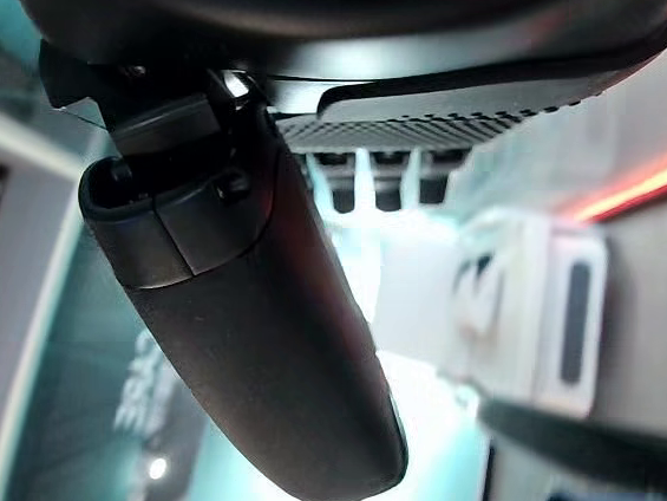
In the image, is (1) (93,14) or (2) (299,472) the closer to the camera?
(1) (93,14)

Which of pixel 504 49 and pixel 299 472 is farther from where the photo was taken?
pixel 299 472

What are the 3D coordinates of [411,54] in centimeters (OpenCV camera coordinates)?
(1.2, -3.0, 5.5)

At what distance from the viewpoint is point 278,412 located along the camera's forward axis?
0.073 m

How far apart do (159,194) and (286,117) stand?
0.031 meters

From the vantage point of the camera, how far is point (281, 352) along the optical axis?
0.068m

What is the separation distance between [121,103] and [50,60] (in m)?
0.011

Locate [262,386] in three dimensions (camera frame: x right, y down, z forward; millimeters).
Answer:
(-14, 27, 70)

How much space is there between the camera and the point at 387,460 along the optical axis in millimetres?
83

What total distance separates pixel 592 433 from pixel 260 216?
24.6 cm

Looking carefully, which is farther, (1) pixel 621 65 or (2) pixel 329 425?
(2) pixel 329 425

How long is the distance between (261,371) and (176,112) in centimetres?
4.8

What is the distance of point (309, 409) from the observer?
74mm

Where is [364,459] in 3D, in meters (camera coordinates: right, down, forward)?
(0.007, 0.048, 0.081)

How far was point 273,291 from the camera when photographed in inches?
2.55

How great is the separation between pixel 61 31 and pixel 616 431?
27.5 cm

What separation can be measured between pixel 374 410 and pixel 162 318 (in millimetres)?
48

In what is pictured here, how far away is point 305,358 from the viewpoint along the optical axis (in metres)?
0.070

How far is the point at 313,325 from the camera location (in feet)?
0.227

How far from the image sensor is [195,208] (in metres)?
0.059

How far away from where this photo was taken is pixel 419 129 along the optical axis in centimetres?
8.6
